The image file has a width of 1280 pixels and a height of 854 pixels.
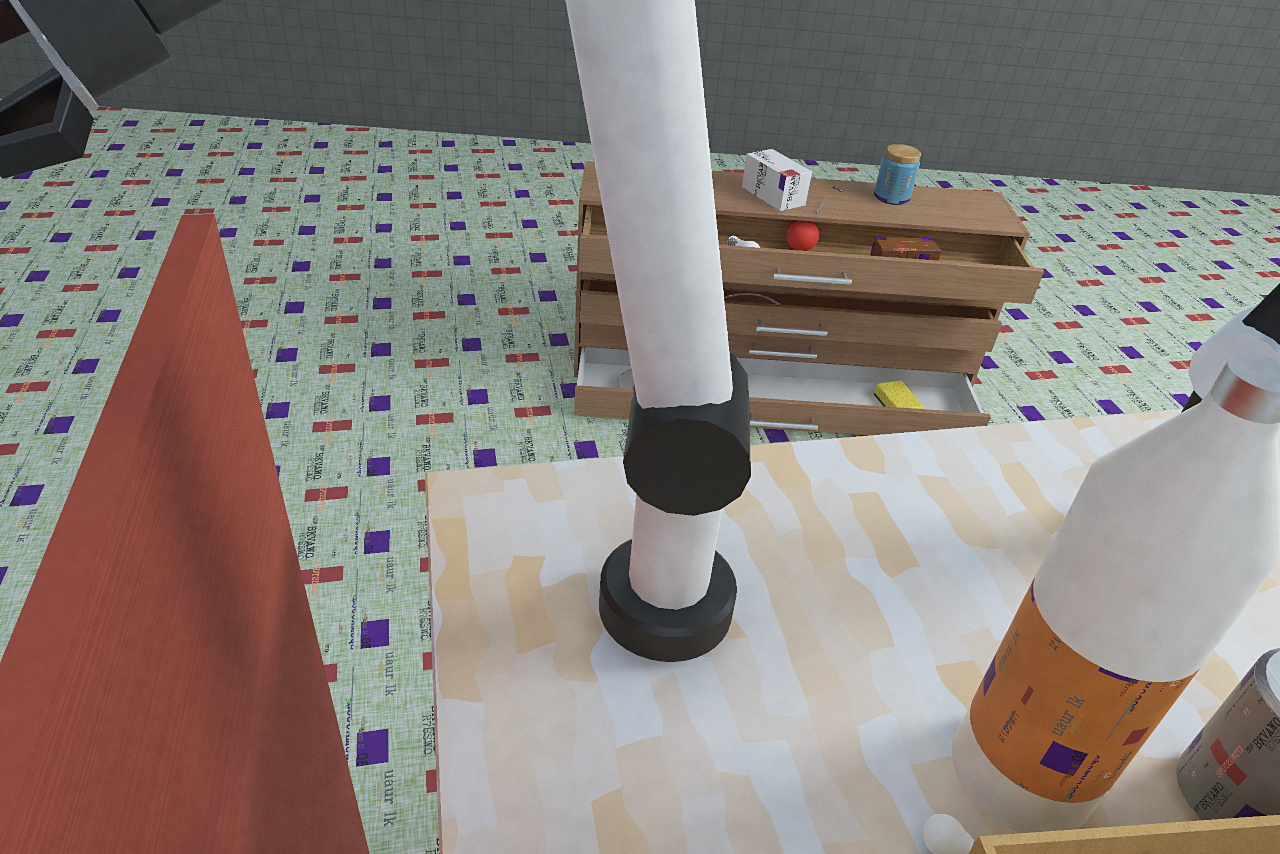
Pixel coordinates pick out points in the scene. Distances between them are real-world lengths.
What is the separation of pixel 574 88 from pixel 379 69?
0.653 metres

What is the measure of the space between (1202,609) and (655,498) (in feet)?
0.919

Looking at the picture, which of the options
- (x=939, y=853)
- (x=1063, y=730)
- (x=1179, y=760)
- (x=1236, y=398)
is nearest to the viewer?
(x=1236, y=398)

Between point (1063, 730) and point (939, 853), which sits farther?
point (939, 853)

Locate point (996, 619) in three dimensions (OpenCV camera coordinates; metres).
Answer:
(0.267, 0.144, 0.672)

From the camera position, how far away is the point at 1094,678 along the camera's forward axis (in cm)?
45.5

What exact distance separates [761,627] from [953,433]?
0.319 meters

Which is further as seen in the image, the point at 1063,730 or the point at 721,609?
the point at 721,609

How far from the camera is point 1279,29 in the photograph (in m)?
2.868

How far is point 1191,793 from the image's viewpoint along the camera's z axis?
1.828 ft

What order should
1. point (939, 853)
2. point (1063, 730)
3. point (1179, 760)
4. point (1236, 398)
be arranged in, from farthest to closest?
point (1179, 760) > point (939, 853) > point (1063, 730) > point (1236, 398)

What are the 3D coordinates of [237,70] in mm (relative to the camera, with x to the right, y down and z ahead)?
(-1351, -1197, 3016)

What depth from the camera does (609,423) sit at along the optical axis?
1.923 meters

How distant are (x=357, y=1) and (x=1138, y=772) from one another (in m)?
3.045

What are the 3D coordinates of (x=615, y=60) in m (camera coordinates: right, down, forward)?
(-0.011, -0.160, 0.393)

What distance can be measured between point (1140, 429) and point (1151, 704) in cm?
49.6

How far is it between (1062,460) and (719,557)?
0.380 m

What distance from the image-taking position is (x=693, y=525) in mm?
565

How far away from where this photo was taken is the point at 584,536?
2.329 ft

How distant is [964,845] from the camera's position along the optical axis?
1.683ft

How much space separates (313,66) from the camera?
3.003m

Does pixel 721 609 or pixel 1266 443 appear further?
pixel 721 609

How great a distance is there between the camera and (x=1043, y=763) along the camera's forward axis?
50.2 centimetres
